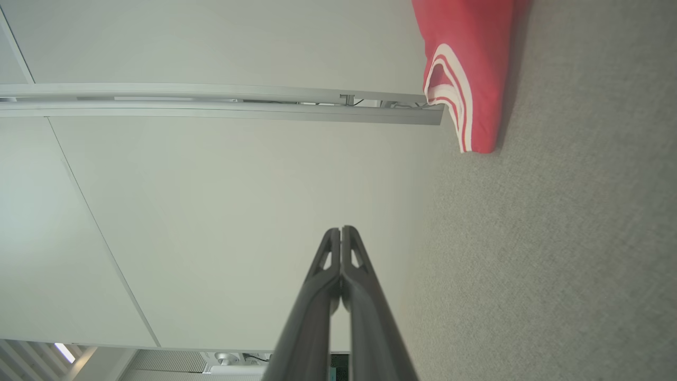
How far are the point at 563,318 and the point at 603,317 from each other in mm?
28

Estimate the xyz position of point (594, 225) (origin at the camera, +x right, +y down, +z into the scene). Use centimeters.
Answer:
(13.7, 1.9, 13.5)

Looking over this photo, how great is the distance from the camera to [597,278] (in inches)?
5.19

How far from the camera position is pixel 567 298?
15.1 centimetres

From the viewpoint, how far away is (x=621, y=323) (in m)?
0.118

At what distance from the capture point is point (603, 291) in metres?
0.129

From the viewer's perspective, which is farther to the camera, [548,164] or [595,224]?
[548,164]

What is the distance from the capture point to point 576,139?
15.0 cm

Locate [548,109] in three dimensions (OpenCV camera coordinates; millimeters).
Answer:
(139, -53, 170)

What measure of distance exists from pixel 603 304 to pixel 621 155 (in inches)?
2.97

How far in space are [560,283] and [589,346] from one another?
0.035 m

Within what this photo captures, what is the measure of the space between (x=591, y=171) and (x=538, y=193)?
42mm

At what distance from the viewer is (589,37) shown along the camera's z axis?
0.141 m

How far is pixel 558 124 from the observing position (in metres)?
0.163

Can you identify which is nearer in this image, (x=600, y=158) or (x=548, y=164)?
(x=600, y=158)

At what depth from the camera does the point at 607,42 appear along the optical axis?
131 millimetres

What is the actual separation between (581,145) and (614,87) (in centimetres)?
3.3

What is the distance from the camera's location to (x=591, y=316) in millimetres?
135

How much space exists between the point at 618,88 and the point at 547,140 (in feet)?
0.163

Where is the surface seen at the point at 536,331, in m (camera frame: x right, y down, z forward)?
(0.135, 0.097, 0.175)
